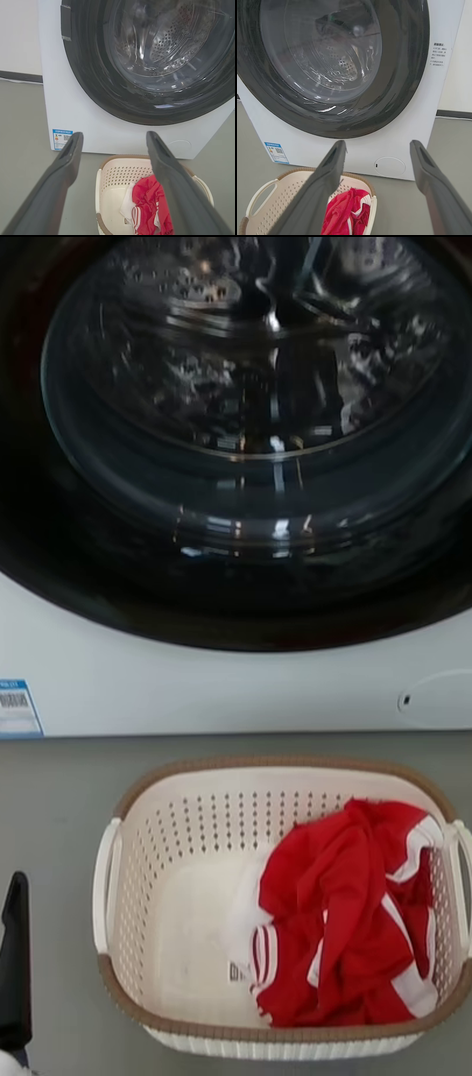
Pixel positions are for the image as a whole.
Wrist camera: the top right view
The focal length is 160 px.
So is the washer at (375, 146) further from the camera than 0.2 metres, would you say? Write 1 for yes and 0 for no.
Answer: 1
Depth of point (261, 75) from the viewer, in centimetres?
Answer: Roughly 45.5 centimetres.
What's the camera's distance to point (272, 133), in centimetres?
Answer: Roughly 61.0 centimetres.
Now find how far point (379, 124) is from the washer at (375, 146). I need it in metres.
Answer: Roughly 0.124 metres.
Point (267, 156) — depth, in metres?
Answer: Roughly 0.750 metres.
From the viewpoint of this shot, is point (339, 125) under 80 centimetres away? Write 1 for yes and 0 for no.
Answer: 1
